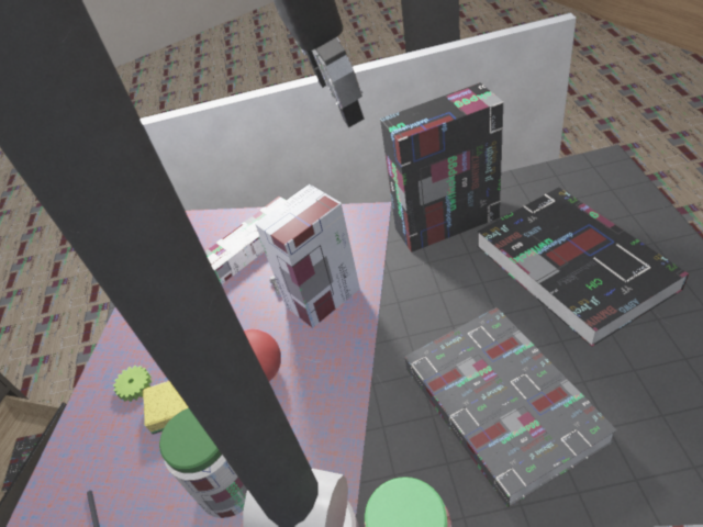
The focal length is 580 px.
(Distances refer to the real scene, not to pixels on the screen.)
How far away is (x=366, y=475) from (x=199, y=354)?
39.5 cm

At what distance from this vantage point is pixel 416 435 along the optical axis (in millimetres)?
677

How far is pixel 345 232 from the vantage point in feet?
2.48

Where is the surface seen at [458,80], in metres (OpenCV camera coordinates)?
(0.196, -0.335, 1.082)

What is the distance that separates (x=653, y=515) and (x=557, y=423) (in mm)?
117

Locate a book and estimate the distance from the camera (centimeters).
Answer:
(580, 265), 77.1 centimeters

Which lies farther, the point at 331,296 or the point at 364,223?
the point at 364,223

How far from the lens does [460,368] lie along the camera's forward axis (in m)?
0.70

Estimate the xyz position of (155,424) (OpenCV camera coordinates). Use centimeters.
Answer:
(-24.2, 19.9, 71.3)

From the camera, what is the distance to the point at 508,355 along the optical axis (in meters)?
0.70

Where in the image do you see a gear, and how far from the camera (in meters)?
(132, 383), 0.771 meters

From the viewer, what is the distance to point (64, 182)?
226mm

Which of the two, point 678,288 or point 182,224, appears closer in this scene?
point 182,224

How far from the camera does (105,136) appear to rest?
0.735 feet

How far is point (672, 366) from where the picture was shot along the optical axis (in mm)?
689

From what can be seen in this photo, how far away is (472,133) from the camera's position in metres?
0.77

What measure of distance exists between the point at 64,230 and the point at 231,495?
43.9 cm

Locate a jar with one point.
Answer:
(201,467)

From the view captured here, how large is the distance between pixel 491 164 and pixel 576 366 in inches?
11.44

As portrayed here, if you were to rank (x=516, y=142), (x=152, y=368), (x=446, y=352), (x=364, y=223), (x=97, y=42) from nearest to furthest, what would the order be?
(x=97, y=42) < (x=446, y=352) < (x=152, y=368) < (x=364, y=223) < (x=516, y=142)
